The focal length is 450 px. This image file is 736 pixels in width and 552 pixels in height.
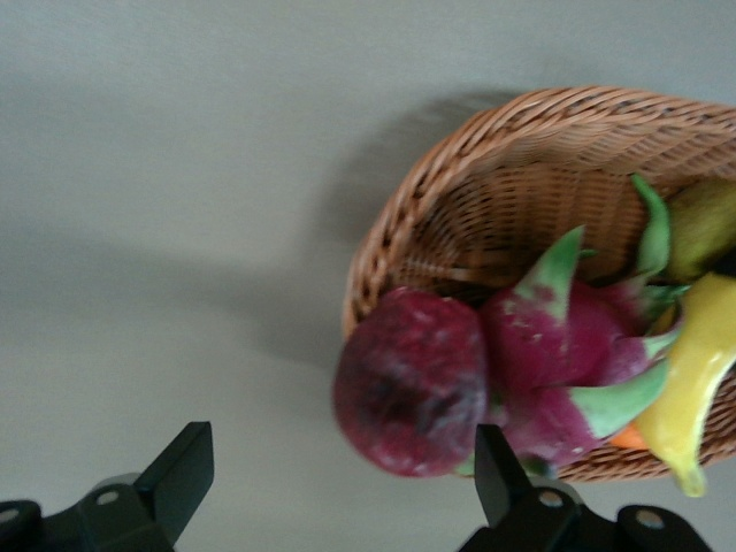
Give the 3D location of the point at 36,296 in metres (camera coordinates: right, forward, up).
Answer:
(-0.199, 0.262, -0.009)

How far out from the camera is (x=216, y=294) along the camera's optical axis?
0.281 m

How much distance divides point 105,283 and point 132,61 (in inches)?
4.99

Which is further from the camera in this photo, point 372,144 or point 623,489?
point 623,489

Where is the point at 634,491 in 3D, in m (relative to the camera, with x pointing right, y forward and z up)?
(0.247, 0.415, -0.198)

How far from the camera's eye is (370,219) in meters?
0.281

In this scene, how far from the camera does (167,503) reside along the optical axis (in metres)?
0.118

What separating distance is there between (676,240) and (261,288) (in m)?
0.254

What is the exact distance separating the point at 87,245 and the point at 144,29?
4.85 inches

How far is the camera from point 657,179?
27.8cm

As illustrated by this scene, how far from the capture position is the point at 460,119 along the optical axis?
27.0 centimetres

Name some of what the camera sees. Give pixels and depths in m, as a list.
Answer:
- apple [412, 381]: 0.177 m

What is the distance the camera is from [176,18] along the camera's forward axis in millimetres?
228

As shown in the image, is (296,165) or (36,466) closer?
(296,165)

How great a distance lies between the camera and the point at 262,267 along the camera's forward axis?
11.03 inches

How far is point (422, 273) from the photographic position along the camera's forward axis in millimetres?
274

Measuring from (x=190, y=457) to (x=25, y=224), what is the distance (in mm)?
201

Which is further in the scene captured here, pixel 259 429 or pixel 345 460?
pixel 345 460
